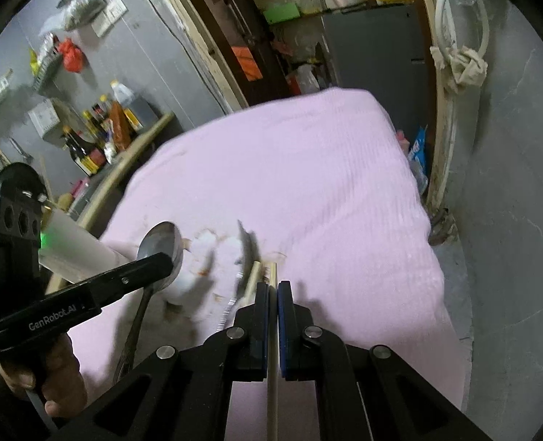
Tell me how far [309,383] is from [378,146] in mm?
227

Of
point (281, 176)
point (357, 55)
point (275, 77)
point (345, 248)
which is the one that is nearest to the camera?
point (345, 248)

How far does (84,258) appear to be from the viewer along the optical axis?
0.611 ft

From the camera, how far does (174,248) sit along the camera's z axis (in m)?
0.152

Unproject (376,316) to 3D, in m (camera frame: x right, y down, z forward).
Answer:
(0.066, 0.059, 0.121)

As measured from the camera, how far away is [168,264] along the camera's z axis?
0.483 ft

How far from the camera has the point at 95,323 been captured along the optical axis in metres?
0.208

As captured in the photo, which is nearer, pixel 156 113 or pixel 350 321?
pixel 350 321

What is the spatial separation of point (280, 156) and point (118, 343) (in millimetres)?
283

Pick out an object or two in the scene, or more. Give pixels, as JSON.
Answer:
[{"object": "pale chopstick", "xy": [273, 349]}]

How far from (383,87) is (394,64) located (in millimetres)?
138

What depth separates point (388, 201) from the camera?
6.65 inches

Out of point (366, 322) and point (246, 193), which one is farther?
point (246, 193)

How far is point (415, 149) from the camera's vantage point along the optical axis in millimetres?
883

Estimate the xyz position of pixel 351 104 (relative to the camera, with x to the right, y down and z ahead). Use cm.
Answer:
(11.7, -17.2, 28.2)

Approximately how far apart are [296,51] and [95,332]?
194.1cm

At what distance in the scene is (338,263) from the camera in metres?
0.154

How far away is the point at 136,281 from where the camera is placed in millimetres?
125
